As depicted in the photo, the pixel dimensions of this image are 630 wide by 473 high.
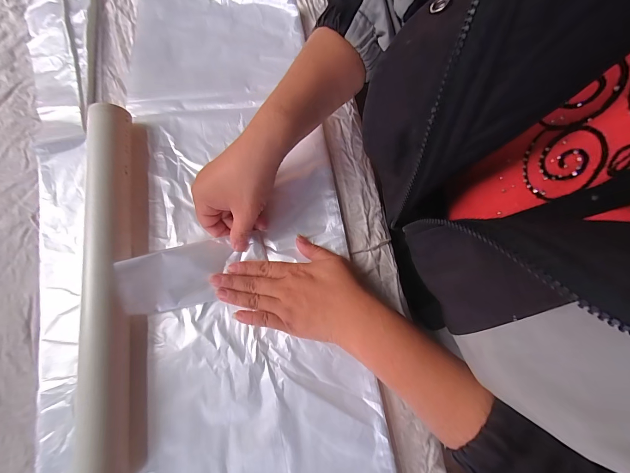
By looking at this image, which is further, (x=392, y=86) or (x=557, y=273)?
(x=392, y=86)

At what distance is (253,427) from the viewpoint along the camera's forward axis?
0.286 meters

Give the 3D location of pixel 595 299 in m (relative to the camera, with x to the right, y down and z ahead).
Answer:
(0.105, 0.024, 0.115)

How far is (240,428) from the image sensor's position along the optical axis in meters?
0.286

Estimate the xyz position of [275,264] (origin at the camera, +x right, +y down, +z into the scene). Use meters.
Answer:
(-0.040, 0.029, 0.307)

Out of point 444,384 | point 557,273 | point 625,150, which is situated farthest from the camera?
point 444,384

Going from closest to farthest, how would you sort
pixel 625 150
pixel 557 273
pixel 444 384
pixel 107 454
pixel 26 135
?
1. pixel 557 273
2. pixel 625 150
3. pixel 444 384
4. pixel 107 454
5. pixel 26 135

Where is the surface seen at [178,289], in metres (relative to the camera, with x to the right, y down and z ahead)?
(-0.134, 0.052, 0.301)

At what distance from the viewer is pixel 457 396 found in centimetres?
22.7

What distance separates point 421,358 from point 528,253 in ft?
0.453

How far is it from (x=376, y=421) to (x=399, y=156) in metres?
0.241

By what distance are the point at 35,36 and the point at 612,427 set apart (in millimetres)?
624

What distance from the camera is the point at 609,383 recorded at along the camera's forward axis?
149mm

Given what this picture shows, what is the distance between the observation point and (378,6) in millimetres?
253

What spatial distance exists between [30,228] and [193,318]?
20.7 cm

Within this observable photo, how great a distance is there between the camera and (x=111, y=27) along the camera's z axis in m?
0.388

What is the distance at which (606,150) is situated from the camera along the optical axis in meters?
0.164

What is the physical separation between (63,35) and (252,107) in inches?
9.55

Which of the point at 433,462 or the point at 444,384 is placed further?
the point at 433,462

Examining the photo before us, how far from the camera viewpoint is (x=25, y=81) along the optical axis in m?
0.367

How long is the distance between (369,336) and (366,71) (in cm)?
24.3

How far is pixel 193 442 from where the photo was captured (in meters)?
0.282

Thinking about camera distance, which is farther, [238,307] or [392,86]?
[238,307]
